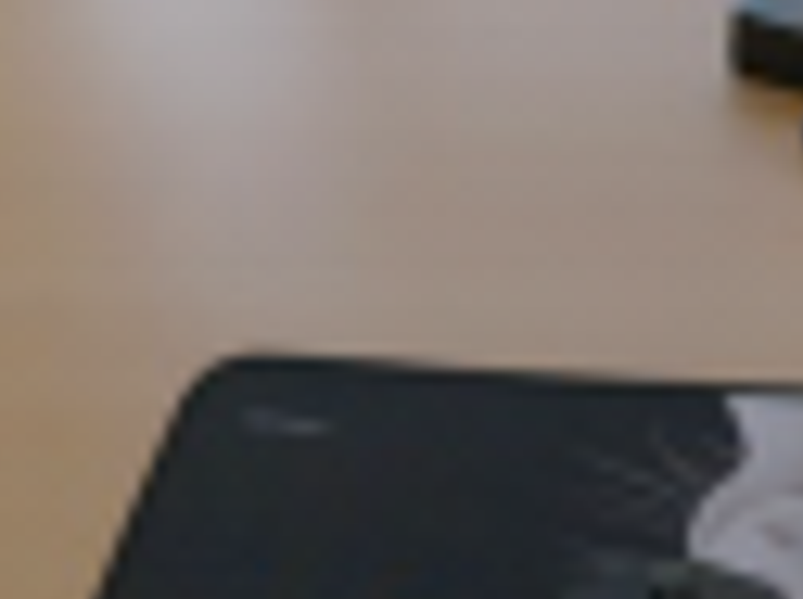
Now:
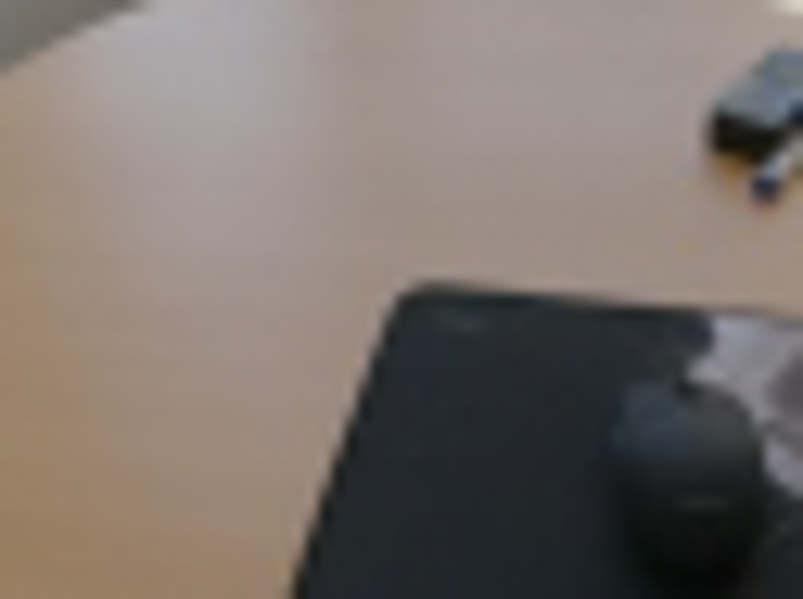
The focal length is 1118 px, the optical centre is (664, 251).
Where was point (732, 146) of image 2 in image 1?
[774, 72]
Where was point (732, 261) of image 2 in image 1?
[779, 279]
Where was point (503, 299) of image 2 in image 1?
[366, 375]
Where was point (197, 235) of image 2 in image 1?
out of view
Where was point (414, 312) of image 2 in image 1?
[214, 407]
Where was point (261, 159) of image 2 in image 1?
[61, 138]
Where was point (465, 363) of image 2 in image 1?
[284, 512]
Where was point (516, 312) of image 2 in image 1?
[386, 400]
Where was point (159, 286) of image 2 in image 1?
out of view
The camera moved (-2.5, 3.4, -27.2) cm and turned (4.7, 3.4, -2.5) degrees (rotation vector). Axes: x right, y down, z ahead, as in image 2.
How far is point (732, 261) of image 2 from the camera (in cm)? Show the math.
Match in image 1: (779, 279)
Lens distortion: small
Corrected for the turn = (779, 279) rotated by (-4.7, -3.4, 2.5) degrees = (709, 374)
Disparity in y = 374 − 261 = 113 px
Pixels from centre = 374 − 251 = 123 px
Depth = (focal length × move down − pixels from centre × move ahead) ÷ disparity = (1118 × 3.4 − 123 × (-27.2)) ÷ 113 = (3801.2 − (-3345.6)) ÷ 113 = 7146.8 ÷ 113 = 63.2 cm
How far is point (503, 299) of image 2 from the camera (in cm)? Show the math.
Match in image 1: (366, 375)
Lens distortion: too large to triangulate
Depth ≈ 58.9 cm
